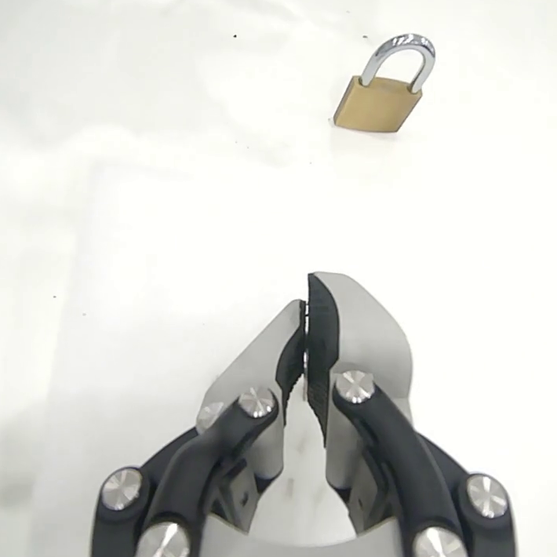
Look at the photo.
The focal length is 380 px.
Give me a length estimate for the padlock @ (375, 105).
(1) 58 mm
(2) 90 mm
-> (1)
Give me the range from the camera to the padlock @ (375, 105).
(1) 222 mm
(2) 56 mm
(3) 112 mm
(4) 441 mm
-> (1)
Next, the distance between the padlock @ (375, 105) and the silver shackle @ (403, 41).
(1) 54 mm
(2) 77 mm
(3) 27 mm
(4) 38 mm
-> (4)
